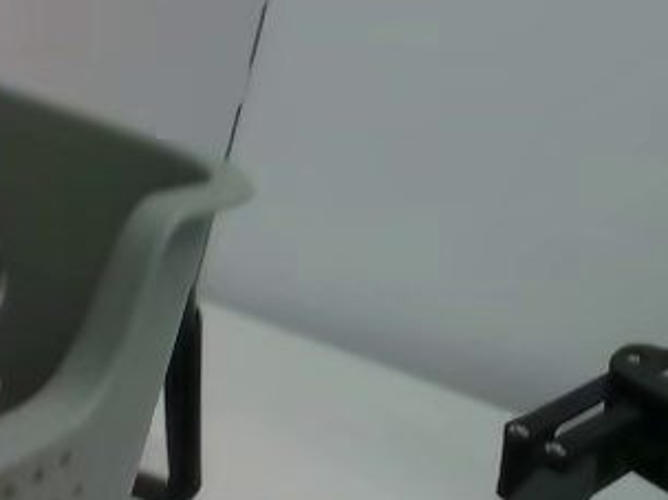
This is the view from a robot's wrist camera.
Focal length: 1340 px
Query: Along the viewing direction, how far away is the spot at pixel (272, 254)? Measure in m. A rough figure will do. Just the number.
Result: 0.91
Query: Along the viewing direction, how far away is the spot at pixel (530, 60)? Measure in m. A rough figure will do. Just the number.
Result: 0.85
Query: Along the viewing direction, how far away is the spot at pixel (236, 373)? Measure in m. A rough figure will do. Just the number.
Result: 0.77
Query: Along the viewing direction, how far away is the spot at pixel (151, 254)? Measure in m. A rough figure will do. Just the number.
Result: 0.25
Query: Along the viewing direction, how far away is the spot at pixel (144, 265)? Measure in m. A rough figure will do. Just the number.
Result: 0.25
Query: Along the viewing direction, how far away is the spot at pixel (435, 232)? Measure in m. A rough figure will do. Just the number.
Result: 0.88
